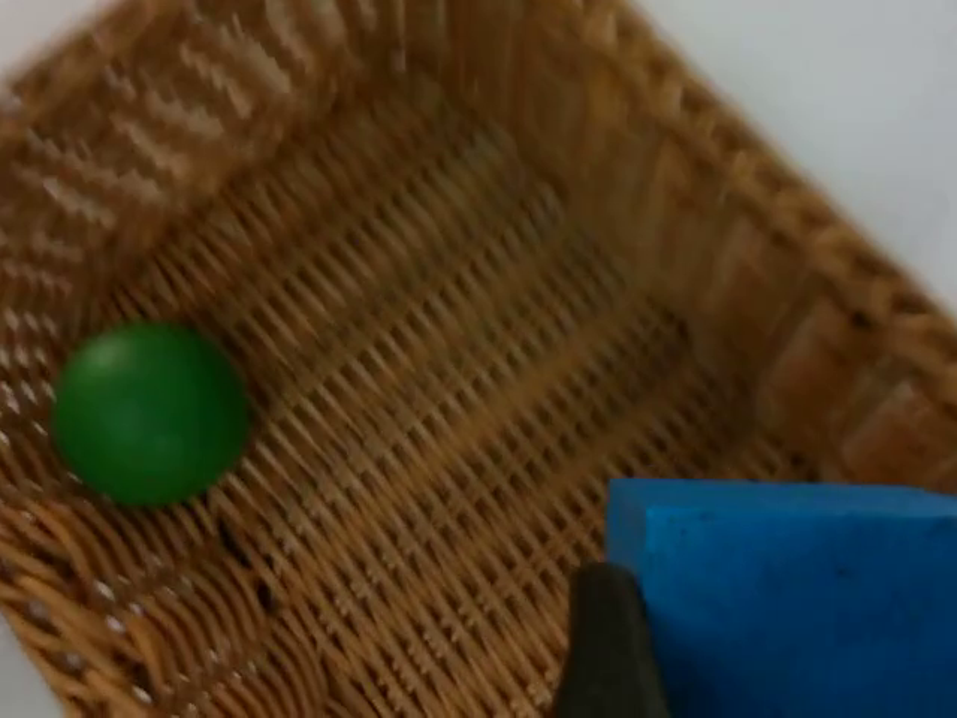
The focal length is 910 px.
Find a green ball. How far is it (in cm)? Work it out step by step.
Location: (151, 412)
Opposite edges: (151, 323), (151, 504)
Size in the image = 504 − 323 = 181 px
Real size ≈ 4.5 cm
Distance = focal length × real size ÷ size in the image = 910 × 4.5 ÷ 181 = 22.6 cm
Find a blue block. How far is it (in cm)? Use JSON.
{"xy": [785, 600], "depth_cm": 11.0}
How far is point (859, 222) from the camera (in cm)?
26.0
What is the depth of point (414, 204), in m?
0.25
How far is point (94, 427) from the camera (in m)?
0.21
